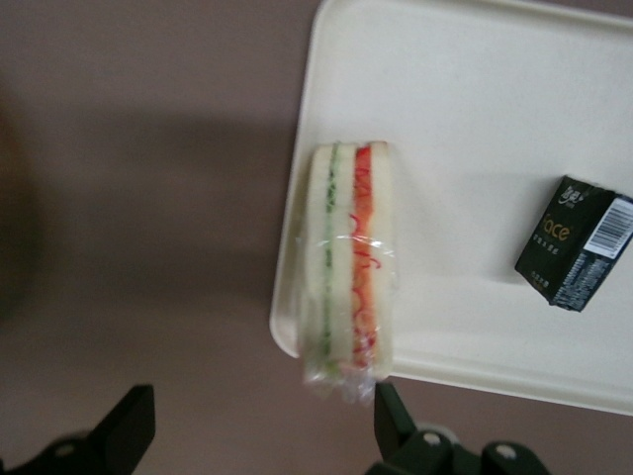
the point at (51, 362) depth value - 33.8 cm.
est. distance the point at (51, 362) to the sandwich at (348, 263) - 30.3 cm.
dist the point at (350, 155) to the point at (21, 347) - 33.1 cm.
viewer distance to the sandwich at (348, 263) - 20.0 cm.
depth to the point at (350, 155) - 23.3 cm.
